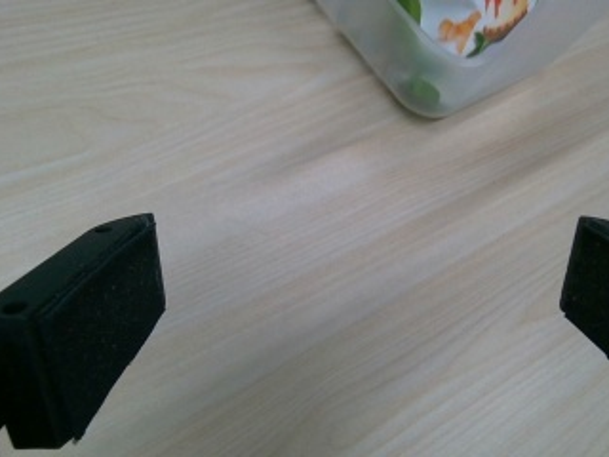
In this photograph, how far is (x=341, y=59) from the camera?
0.239 meters

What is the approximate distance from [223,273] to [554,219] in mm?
177

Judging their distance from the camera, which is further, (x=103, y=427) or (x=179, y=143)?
(x=179, y=143)

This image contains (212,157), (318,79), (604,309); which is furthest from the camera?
(318,79)

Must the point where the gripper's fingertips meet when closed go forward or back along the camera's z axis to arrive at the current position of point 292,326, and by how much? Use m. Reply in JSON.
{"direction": "forward", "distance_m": 0.059}

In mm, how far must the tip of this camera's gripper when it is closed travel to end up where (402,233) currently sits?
91

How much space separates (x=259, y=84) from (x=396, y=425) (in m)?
0.177

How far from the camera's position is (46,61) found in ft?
0.684

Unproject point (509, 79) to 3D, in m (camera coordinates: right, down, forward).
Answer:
(0.123, -0.090, 0.239)

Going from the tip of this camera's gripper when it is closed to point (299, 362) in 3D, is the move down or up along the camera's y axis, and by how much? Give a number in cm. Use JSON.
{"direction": "down", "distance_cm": 4.6}

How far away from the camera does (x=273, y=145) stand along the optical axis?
207mm

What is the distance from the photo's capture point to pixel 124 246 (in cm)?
8.0

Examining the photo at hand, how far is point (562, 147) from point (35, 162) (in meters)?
0.278

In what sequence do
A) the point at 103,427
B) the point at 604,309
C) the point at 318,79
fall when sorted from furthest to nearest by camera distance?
the point at 318,79
the point at 103,427
the point at 604,309

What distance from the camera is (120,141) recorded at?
0.639 ft

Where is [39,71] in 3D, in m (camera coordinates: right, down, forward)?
(-0.126, -0.075, 0.205)

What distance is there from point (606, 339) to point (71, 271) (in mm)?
99

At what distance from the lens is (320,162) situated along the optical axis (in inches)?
8.15

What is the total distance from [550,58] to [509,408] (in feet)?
0.746

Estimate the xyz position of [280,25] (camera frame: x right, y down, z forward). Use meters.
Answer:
(-0.014, -0.119, 0.243)

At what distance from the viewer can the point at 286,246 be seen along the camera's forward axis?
0.185 m

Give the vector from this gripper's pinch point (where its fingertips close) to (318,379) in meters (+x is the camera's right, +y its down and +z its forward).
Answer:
(-0.012, 0.053, 0.051)

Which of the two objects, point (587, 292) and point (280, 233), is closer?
point (587, 292)

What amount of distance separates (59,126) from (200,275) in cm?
9.6

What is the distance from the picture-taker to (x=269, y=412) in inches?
6.16

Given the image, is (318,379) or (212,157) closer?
(318,379)

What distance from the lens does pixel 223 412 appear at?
15.4 centimetres
